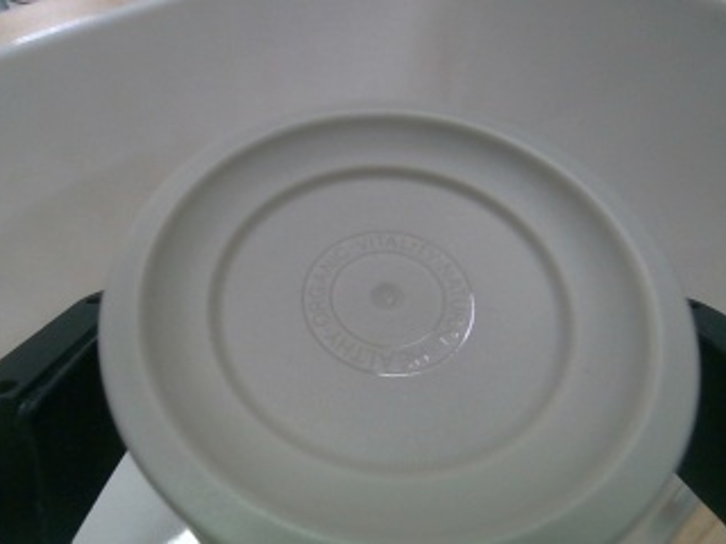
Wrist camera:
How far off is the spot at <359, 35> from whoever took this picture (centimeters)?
Depth: 15.3 cm.

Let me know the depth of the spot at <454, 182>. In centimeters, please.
Looks like 8.2 cm.

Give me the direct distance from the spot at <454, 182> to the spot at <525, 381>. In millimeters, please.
approx 34 mm

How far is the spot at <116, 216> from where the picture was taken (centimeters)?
Close to 13.5 cm.

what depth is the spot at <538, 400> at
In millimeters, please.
That's 64 mm.

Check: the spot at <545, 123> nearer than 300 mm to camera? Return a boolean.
True

